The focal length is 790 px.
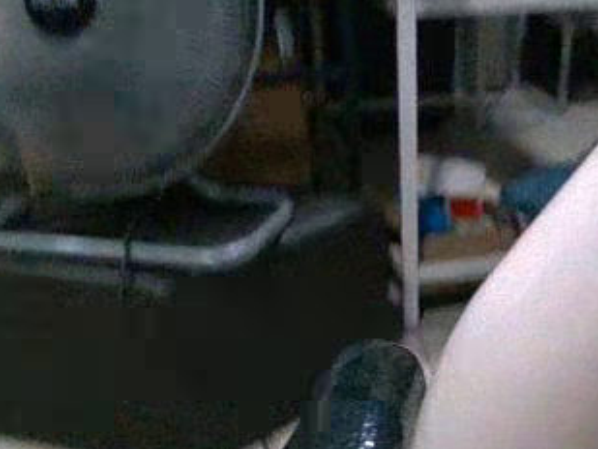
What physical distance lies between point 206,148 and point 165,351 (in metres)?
0.245

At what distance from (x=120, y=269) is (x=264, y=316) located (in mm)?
181

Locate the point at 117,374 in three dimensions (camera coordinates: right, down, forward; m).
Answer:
(-0.222, 0.187, 1.004)

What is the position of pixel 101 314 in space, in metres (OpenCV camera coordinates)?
(-0.230, 0.109, 0.970)

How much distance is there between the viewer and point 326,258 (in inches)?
41.63

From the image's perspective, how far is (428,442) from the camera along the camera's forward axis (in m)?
0.064

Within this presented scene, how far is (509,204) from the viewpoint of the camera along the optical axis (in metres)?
1.117

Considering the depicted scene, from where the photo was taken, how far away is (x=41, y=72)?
95.9 cm

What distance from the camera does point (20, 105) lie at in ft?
3.211

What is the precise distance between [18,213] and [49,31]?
268mm

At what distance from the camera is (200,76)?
921 millimetres

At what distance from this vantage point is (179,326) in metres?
0.951

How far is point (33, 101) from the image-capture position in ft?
3.186

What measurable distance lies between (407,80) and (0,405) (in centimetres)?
72.0

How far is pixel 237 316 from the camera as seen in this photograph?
0.983m

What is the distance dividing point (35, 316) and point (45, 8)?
1.176 feet

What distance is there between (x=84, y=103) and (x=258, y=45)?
21.3cm

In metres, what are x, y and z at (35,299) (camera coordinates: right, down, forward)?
(-0.312, 0.092, 1.000)
